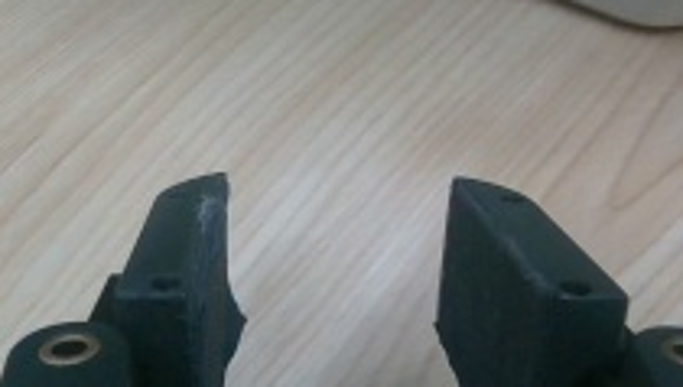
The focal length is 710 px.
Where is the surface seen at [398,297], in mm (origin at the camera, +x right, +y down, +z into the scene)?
(11, 21, 146)

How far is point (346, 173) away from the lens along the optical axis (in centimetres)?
16.8

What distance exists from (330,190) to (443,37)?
2.21 inches

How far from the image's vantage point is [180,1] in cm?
21.7

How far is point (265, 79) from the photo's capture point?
191 mm

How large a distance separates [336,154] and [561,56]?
0.061 m

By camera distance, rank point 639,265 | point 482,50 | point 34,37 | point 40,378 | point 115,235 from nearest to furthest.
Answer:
point 40,378
point 639,265
point 115,235
point 482,50
point 34,37

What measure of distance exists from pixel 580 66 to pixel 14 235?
146mm

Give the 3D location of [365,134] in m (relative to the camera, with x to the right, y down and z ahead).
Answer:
(0.006, -0.014, 0.174)

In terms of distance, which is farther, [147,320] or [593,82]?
[593,82]

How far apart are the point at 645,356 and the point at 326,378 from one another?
7.7cm

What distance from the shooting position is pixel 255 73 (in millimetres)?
193

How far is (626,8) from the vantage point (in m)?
0.179

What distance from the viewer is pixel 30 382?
2.48 inches

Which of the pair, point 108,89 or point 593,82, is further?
point 108,89

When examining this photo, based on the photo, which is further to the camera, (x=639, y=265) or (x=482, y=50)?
(x=482, y=50)

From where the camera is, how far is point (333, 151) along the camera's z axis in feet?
0.565

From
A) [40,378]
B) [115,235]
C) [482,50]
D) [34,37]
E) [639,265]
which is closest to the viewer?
[40,378]

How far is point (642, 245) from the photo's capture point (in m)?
0.147

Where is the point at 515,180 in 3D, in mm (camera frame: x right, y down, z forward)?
(38, -3, 160)

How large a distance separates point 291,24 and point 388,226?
0.250ft

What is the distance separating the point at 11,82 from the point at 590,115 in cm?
16.2

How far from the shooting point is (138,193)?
0.173 metres
